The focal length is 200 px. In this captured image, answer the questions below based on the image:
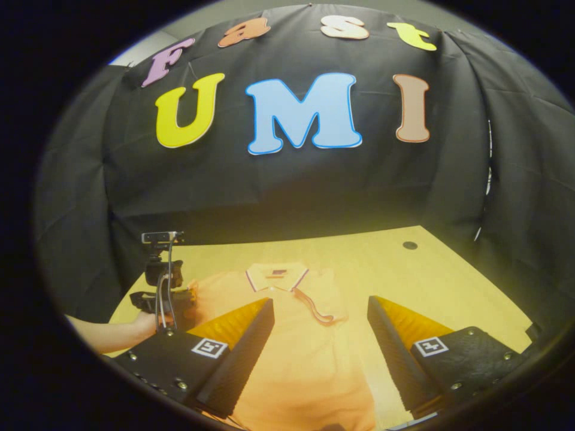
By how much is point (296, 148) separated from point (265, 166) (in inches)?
4.39

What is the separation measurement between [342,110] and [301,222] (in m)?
0.430

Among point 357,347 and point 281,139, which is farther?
point 281,139

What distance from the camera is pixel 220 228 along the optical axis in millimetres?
662

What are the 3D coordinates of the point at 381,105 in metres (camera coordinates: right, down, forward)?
(0.265, -0.389, 0.436)

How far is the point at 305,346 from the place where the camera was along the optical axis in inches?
10.45

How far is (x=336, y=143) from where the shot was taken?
1.677ft

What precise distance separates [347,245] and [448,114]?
0.654m

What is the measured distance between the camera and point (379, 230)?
2.114ft

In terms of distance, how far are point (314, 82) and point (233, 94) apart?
25.2cm

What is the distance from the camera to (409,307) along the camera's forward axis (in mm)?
300

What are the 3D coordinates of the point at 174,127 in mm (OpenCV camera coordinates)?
(-408, -340, 507)

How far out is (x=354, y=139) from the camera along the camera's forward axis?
499 mm

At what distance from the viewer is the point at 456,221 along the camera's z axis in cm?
51.7

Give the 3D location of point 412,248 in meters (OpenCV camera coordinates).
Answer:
(0.391, 0.120, 0.500)

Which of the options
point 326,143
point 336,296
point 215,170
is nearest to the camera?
point 336,296

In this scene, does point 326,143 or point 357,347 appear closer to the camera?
point 357,347

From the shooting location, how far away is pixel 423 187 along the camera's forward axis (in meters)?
0.551

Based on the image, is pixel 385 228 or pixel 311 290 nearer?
pixel 311 290

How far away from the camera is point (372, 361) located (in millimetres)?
205

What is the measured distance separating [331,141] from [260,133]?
214 mm

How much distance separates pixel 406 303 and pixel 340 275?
0.185 meters

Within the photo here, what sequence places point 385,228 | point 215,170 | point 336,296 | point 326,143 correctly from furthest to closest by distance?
point 385,228, point 215,170, point 326,143, point 336,296
